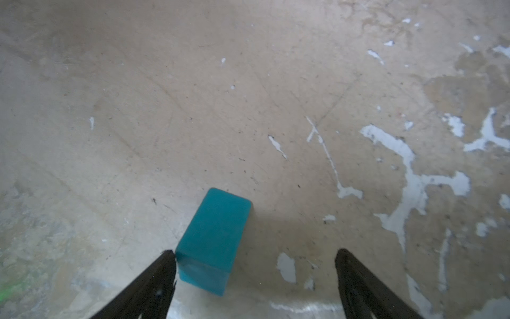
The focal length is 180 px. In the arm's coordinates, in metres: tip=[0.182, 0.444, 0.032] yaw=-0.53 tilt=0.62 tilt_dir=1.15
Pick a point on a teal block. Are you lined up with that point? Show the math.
Teal block: pixel (212, 238)
Going straight down, the gripper lands at: (255, 247)
Offset right in the image: about -0.020 m
Offset up in the image: about 0.011 m
Image right, in the arm's axes = (cos(yaw), sin(yaw)) = (cos(-0.53), sin(-0.53)) = (0.863, -0.506)
Image up, in the arm's axes = (-sin(yaw), cos(yaw)) = (0.506, 0.863)
Move = offset right * image right + offset up * image up = -0.020 * (0.863, -0.506) + 0.011 * (0.506, 0.863) = (-0.012, 0.020) m
New position = tip + move = (0.182, 0.444) + (-0.012, 0.020) = (0.170, 0.464) m
Distance to move = sqrt((-0.012)^2 + 0.020^2) = 0.023 m
Lined up (within 0.02 m)? 0.023 >= 0.02, so no
